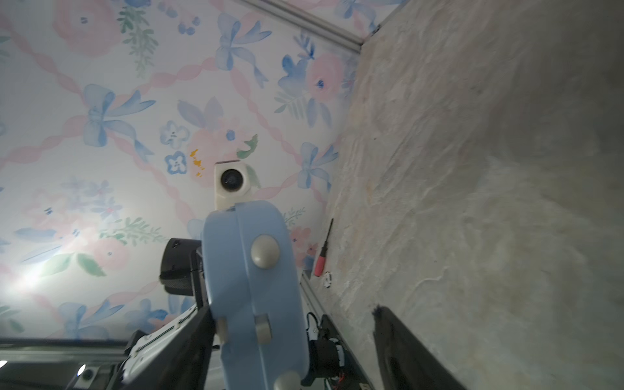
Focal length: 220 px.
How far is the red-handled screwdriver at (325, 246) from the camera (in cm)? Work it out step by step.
Real size ≈ 16.1 cm
Opposite edges: (317, 276), (333, 220)
Size in pixels = √((333 − 317)² + (276 − 220)²) = 58 px
Depth = focal length × real size / size in pixels = 220 × 16.1 / 58 = 61.1 cm
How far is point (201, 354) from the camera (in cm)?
8.3
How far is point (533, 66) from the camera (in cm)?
24.5
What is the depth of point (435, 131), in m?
0.353
